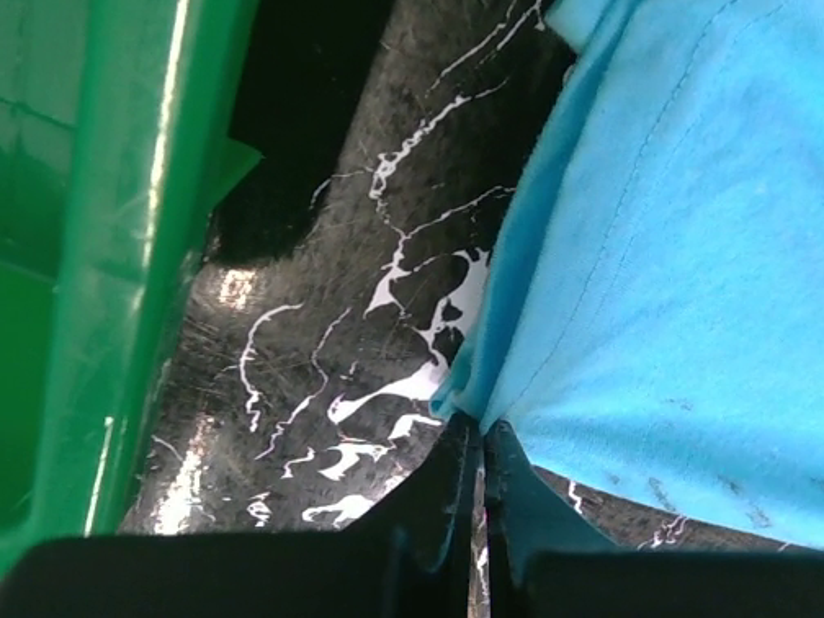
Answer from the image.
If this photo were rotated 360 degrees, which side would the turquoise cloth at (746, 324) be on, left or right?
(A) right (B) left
A
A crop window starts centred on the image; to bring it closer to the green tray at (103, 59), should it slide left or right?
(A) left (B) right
A
